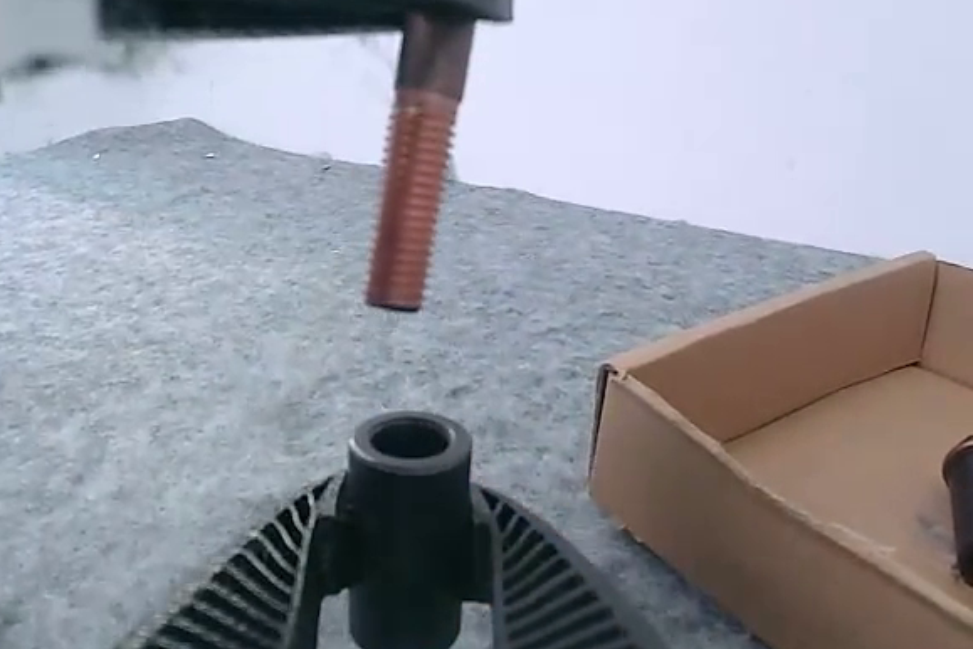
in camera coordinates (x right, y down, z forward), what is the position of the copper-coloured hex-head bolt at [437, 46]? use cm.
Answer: (-0.2, -3.8, 9.7)
